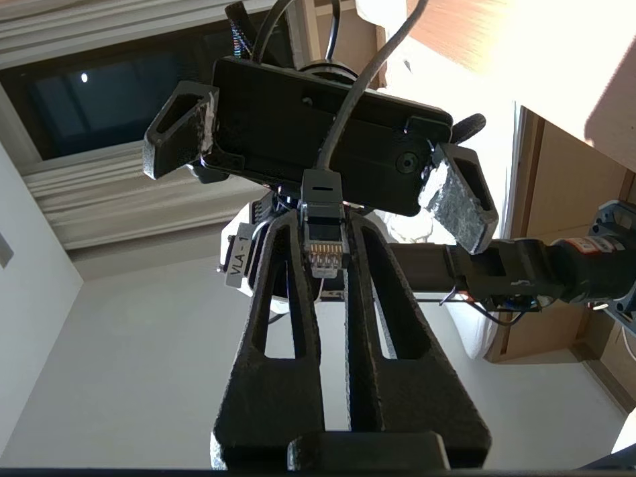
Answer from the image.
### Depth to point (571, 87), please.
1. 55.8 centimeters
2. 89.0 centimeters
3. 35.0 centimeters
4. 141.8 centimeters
1.

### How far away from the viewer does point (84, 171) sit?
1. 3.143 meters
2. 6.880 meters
1.

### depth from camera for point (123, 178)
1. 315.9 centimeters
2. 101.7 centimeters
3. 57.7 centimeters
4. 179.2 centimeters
1.

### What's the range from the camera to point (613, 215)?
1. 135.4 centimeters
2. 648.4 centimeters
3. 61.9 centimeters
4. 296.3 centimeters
3.

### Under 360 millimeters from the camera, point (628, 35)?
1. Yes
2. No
2.

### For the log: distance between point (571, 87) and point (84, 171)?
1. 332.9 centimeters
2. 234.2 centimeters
1.

